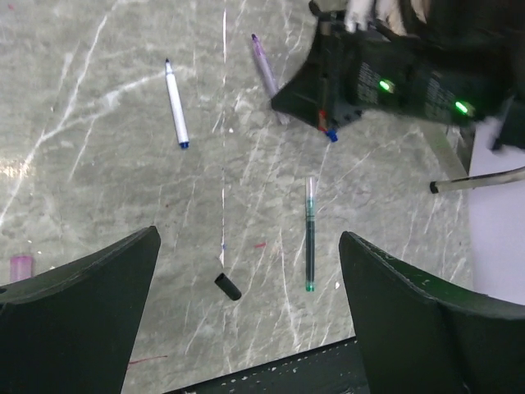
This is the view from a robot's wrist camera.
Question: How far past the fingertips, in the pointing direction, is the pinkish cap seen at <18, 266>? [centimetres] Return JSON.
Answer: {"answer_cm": 2.7}

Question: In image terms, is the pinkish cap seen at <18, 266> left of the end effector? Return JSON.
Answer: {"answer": true}

